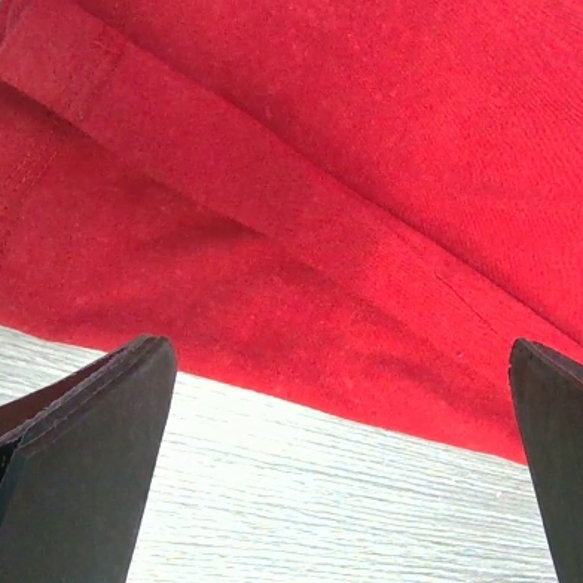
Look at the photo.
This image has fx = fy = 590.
what is distance of the red cloth at pixel column 344, row 156 to the camera
Use a full sentence.
Along the camera's viewing axis, the red cloth at pixel column 344, row 156 is 23.0cm out.

